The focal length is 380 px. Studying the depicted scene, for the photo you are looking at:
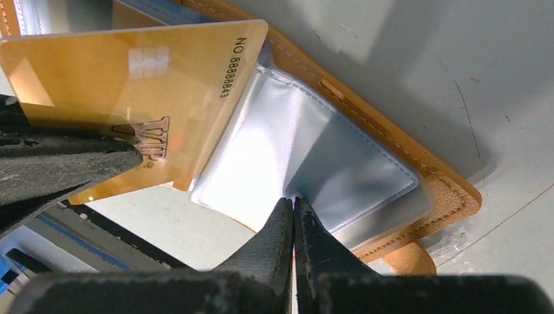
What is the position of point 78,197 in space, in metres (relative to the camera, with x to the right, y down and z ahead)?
(-0.065, 0.013, 0.126)

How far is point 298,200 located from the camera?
138mm

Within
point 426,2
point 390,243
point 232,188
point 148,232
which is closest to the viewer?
point 426,2

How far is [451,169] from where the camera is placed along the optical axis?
106mm

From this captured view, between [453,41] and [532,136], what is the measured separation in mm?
32

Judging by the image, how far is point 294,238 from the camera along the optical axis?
0.104m

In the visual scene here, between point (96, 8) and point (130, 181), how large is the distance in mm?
56

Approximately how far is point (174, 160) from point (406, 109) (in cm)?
7.9

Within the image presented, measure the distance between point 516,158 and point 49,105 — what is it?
11.6 centimetres

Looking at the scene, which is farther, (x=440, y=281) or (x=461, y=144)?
(x=461, y=144)

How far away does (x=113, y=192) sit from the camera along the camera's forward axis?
0.132 m

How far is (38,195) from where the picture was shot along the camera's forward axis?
105mm

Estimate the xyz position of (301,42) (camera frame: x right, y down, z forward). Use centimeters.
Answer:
(0.7, -3.1, 10.3)

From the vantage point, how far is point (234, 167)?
5.73 inches

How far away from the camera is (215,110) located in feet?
0.385

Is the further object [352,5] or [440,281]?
[352,5]

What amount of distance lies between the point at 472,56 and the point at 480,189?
1.72 inches

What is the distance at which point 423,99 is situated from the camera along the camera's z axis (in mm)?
97

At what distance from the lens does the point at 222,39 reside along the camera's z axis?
9.3 cm

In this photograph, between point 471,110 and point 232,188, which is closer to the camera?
point 471,110

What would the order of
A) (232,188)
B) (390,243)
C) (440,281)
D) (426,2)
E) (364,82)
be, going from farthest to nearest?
(232,188)
(390,243)
(364,82)
(426,2)
(440,281)

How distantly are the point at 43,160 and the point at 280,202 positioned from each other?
73 millimetres

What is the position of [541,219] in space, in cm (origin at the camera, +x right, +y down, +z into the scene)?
(7.7, 1.8, 10.5)
